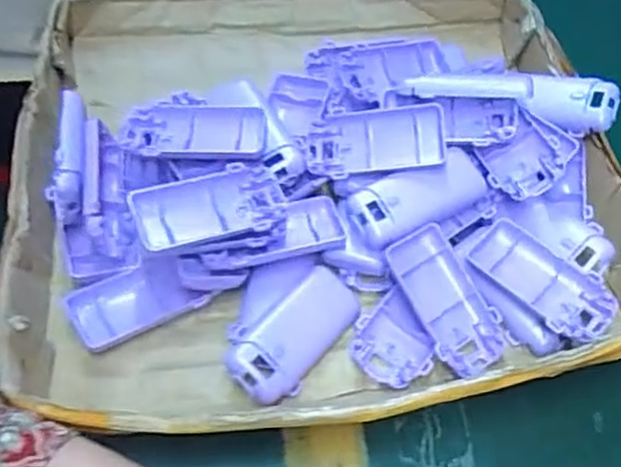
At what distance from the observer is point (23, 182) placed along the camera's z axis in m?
0.455

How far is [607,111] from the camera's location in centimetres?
50.0

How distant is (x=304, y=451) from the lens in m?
0.414

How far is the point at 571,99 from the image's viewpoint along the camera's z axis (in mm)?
511

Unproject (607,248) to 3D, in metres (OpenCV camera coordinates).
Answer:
(0.199, 0.010, 0.460)

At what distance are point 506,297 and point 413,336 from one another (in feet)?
0.212

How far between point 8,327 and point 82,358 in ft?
0.188

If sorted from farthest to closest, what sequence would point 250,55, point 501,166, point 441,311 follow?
1. point 250,55
2. point 501,166
3. point 441,311

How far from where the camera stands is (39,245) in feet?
1.489

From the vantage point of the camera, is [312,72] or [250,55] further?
[250,55]

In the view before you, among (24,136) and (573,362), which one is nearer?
(573,362)

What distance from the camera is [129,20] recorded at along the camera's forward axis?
0.596m

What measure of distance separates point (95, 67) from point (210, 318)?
0.861 ft

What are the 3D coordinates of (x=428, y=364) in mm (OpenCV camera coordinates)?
(73, 81, 429)

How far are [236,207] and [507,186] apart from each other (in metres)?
0.185

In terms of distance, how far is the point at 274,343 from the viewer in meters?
0.421

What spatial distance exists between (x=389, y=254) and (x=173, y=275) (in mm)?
139

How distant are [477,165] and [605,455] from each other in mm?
205

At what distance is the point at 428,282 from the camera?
1.455 ft

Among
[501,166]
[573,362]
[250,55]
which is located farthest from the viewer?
[250,55]

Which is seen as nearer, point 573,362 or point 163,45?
point 573,362

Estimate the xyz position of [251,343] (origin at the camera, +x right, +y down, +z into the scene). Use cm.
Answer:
(-3.5, 6.5, 41.5)

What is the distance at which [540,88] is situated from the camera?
1.705 ft
